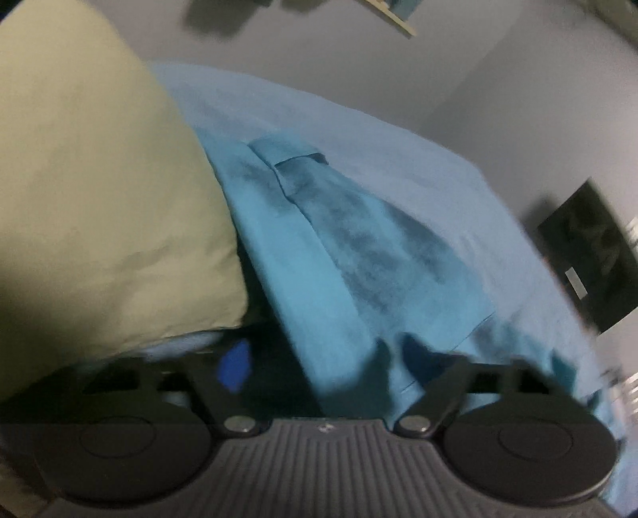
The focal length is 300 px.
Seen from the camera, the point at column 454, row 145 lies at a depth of 1.999m.
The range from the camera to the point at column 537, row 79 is 1.376m.
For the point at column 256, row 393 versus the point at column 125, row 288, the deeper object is the point at column 256, row 393.
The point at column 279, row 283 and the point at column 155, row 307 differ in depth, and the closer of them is the point at column 155, row 307.
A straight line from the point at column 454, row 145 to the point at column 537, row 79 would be 0.911m long.
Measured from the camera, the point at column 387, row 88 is 1.641m away.
